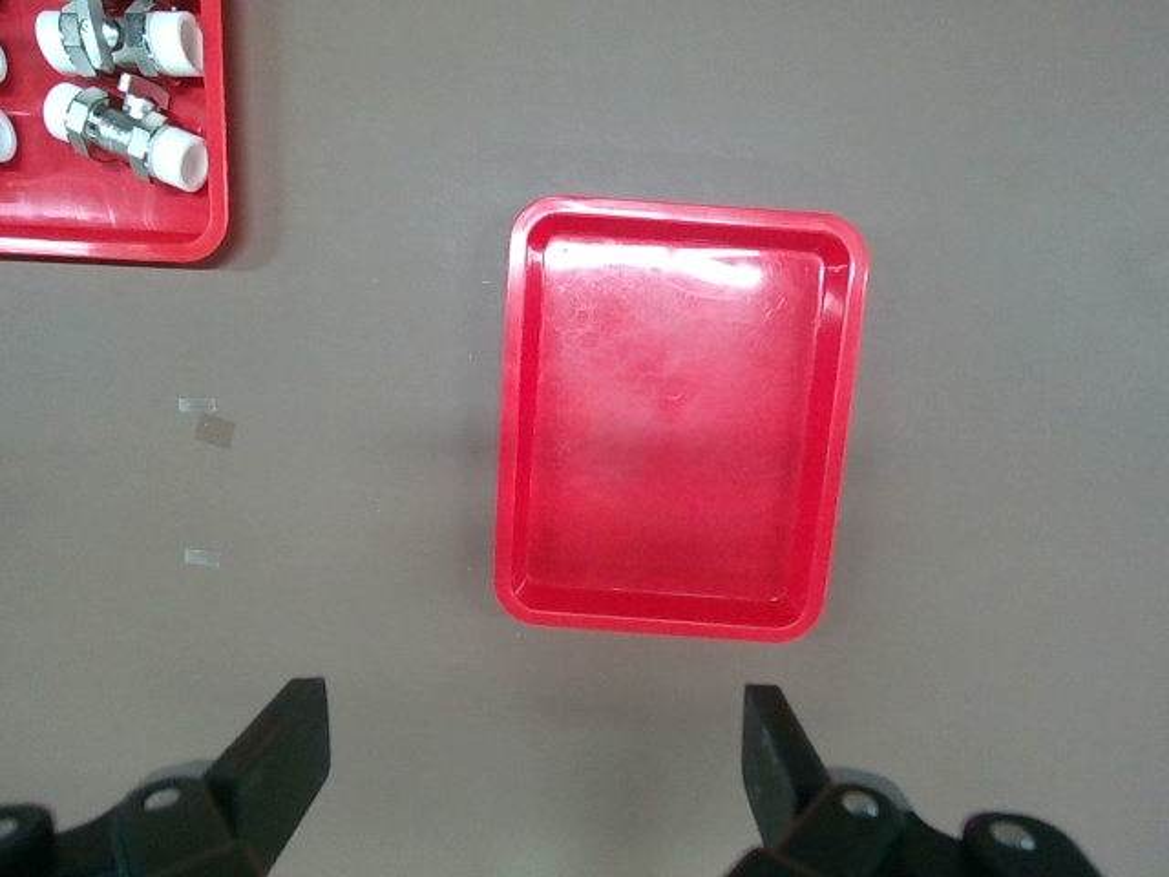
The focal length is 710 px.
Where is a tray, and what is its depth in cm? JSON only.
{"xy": [684, 337], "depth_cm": 55.2}
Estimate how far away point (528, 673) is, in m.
0.61
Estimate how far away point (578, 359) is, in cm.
55.7
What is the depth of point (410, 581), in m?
0.60
